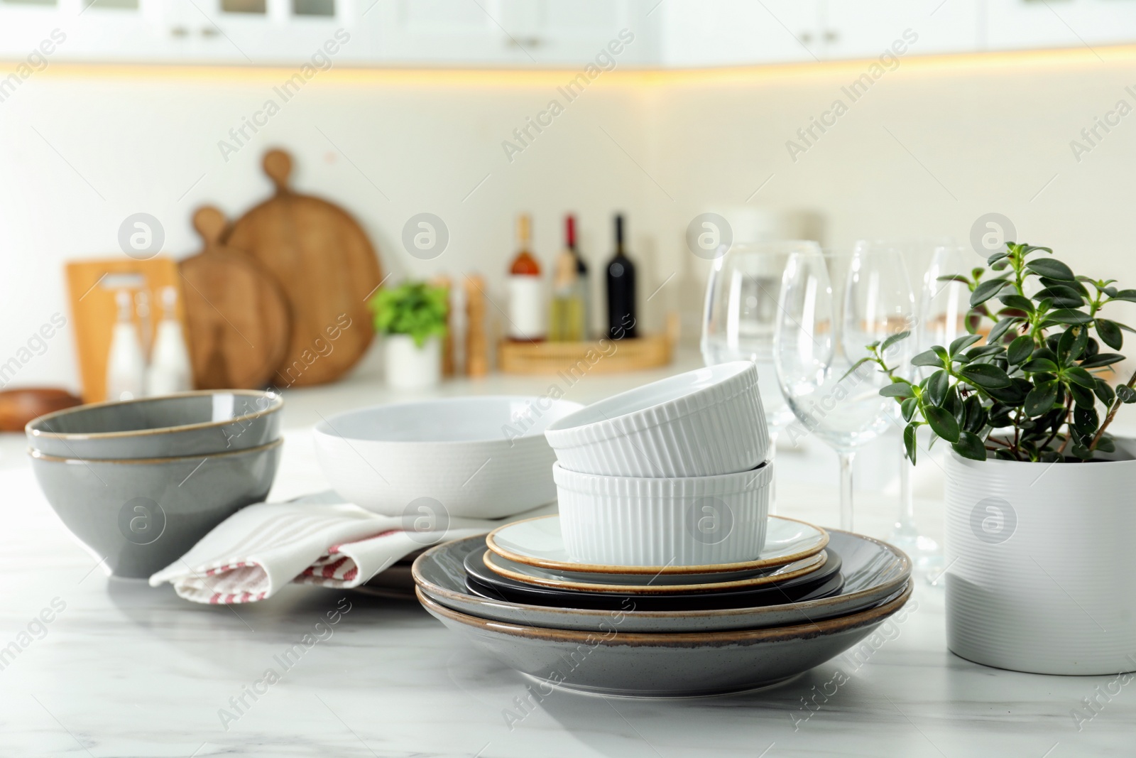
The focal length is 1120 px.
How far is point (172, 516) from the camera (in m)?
0.82
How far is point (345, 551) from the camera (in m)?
0.78
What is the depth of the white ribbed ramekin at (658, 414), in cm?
61.3
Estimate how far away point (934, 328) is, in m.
0.83
